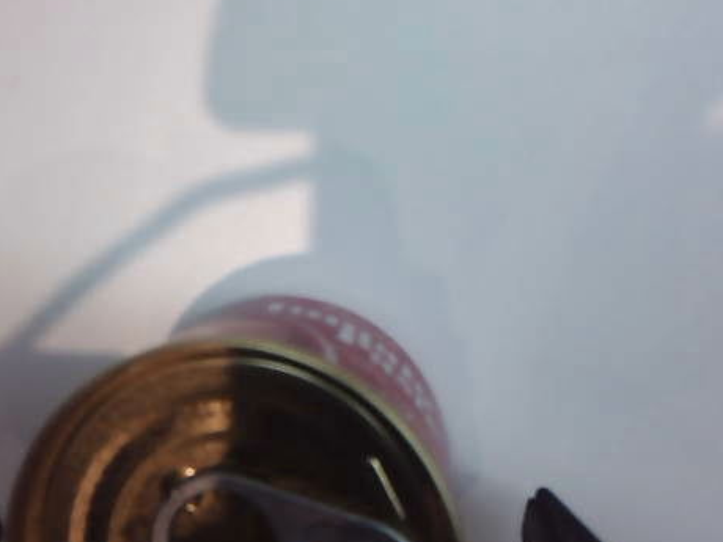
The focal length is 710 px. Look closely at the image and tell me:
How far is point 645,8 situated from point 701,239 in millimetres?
35

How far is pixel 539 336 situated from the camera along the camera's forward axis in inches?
4.50

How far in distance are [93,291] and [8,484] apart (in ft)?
0.126

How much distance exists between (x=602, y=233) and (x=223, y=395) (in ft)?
0.207

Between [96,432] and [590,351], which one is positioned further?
[590,351]

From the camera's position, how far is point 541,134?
11.0 centimetres

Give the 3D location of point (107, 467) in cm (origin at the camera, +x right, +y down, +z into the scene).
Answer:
(-3.0, 2.3, 8.6)

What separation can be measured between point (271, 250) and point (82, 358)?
0.125 feet

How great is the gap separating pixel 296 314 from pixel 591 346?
4.6 centimetres

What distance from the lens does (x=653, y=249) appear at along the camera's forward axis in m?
0.111

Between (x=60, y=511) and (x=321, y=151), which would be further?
(x=321, y=151)

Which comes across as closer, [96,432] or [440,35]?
[96,432]

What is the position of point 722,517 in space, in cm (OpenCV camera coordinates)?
(5.6, 3.8, 11.6)

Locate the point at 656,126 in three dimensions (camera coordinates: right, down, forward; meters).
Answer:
(0.044, -0.022, 0.108)

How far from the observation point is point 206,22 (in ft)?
0.367

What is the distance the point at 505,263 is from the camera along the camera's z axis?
0.113 meters

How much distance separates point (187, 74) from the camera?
0.113m

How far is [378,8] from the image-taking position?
109 mm

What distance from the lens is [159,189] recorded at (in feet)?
0.382

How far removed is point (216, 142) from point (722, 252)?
80 mm

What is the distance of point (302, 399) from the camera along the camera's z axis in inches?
3.23
